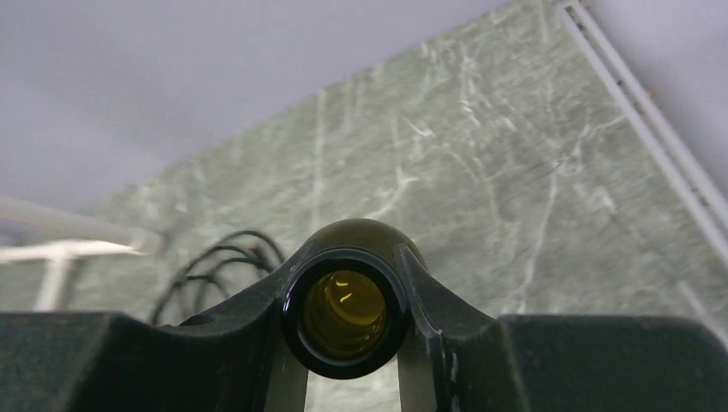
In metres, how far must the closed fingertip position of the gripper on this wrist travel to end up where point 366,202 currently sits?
0.325

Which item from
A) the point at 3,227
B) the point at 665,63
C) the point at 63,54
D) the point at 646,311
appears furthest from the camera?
the point at 3,227

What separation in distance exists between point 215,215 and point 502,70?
0.447 meters

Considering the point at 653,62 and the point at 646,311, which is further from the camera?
the point at 653,62

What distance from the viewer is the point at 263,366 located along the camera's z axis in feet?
0.247

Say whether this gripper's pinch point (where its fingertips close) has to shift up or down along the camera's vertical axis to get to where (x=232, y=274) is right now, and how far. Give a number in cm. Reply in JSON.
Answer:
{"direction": "down", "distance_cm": 7.7}

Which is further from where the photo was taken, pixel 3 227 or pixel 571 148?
pixel 3 227

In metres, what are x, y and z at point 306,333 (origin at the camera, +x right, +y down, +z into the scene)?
(-0.016, 0.033, 0.094)

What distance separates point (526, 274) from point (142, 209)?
590mm

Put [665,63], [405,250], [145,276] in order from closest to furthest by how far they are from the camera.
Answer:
[405,250] → [665,63] → [145,276]

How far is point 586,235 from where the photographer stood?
37.4cm

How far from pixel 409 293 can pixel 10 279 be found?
895mm

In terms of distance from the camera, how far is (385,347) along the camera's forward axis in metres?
0.091

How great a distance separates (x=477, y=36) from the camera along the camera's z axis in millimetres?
496

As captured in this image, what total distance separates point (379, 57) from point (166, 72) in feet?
0.935

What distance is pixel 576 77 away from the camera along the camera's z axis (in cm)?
43.0

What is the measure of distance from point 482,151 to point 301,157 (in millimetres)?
249

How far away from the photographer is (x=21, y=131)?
0.509 metres

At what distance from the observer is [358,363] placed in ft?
0.291

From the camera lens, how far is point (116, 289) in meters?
0.576

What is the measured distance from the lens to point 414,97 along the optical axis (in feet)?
1.637

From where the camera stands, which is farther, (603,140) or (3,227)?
(3,227)

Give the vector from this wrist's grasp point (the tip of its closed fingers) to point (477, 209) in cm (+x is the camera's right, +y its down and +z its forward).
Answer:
(12.6, -1.2, 27.1)

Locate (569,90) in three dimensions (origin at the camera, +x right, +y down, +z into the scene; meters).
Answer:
(0.230, -0.132, 0.428)

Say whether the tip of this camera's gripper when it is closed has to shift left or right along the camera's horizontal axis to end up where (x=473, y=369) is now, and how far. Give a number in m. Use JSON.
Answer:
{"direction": "right", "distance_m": 0.019}

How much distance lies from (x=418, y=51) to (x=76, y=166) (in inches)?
22.21

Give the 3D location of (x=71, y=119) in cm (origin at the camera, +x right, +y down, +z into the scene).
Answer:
(-41.3, -11.7, 50.9)
